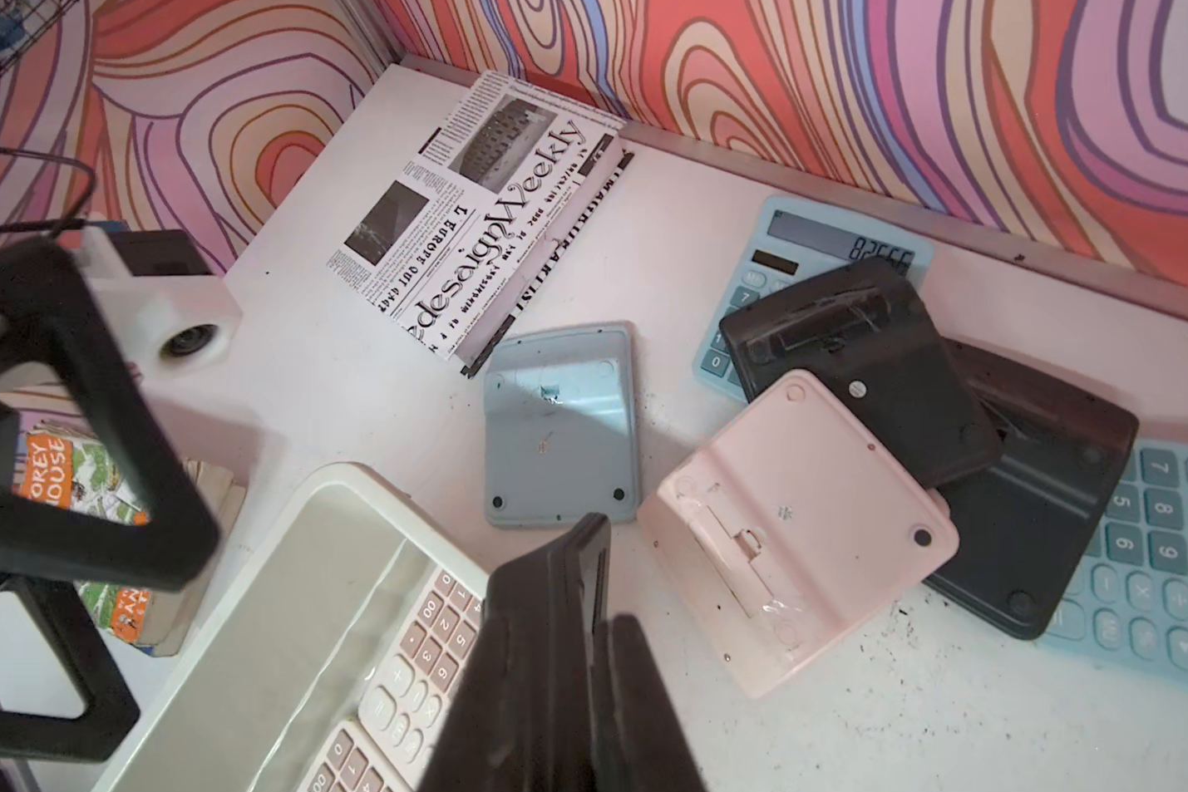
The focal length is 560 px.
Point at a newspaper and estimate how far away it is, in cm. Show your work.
Pixel: (451, 251)
Edge pixels: (396, 323), (563, 97)
Apparent size = sqrt((563 - 396)**2 + (323 - 97)**2) = 281 px
Real size ~ 25.1 cm
Depth = focal length * real size / apparent size = 560 * 25.1 / 281 = 50.0 cm
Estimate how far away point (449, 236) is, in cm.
50.3
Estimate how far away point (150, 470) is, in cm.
13.1
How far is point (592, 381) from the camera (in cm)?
42.1
